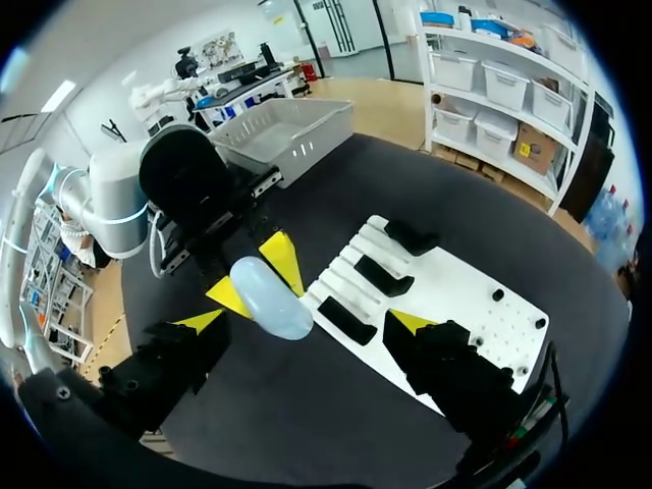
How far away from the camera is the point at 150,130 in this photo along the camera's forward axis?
1.350 m

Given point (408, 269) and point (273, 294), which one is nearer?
point (273, 294)

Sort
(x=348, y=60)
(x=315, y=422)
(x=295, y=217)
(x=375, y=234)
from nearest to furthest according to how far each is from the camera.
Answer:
(x=315, y=422)
(x=375, y=234)
(x=295, y=217)
(x=348, y=60)

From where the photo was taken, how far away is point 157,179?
0.126m

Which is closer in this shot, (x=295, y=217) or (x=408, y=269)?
(x=408, y=269)

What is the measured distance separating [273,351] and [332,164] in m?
0.332

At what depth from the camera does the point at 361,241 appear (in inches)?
10.61

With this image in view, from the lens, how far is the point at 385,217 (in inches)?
11.45

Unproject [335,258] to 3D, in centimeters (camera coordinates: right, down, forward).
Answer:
(2.7, 2.5, 26.7)

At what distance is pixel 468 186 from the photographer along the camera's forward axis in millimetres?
277

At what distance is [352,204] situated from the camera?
322 mm

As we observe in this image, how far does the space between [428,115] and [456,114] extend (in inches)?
8.81

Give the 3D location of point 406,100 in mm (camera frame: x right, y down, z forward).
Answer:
(1152, -1701, 2081)

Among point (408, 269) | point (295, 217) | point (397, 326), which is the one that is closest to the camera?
point (397, 326)

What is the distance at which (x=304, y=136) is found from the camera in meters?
0.347

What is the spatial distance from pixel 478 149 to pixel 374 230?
1.474 m

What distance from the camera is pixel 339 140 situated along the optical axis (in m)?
0.421

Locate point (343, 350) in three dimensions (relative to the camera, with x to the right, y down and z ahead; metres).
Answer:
(0.032, 0.120, 0.205)

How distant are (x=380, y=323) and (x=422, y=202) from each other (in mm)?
187

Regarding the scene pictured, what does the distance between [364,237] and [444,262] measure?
108 mm

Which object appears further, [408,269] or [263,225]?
[408,269]

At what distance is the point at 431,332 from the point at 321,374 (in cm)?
17.3

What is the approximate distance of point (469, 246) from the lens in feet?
0.741
